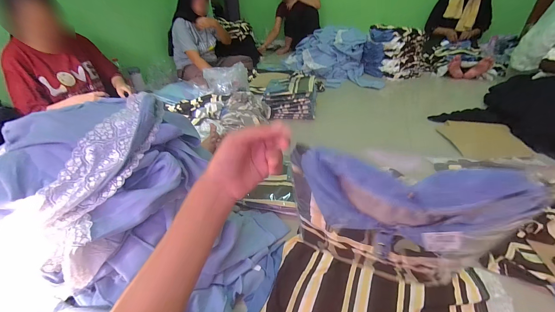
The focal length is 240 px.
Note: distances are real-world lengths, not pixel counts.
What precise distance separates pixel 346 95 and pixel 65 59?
1534 millimetres

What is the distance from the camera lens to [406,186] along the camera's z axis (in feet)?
0.76

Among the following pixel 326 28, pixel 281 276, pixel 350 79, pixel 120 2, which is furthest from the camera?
pixel 326 28

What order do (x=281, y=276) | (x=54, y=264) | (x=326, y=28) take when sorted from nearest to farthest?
(x=54, y=264)
(x=281, y=276)
(x=326, y=28)

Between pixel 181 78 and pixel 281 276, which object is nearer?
pixel 281 276

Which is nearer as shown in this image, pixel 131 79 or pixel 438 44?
pixel 131 79

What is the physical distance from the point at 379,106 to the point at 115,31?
1800 millimetres

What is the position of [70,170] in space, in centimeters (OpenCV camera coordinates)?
(-37.9, 2.7, 44.2)

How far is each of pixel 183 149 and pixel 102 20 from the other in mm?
1266

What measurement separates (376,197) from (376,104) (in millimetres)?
1739

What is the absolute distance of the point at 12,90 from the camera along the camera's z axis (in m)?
0.96

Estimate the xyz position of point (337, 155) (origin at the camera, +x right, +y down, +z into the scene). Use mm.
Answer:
(60, -1, 242)

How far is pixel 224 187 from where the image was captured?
0.844ft

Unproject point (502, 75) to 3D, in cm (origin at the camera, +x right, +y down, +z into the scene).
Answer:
(157.5, -56.1, 168.3)

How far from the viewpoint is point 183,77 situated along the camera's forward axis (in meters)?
1.81

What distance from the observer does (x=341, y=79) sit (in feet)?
6.09

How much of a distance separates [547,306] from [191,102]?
1476mm

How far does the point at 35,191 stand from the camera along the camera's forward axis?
42.0 cm

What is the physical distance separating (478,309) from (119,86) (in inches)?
61.56

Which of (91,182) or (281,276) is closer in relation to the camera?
(91,182)

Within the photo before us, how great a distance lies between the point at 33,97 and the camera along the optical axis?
1005mm

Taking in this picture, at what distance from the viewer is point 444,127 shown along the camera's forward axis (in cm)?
119.1

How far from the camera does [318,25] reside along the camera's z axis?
2.50 m
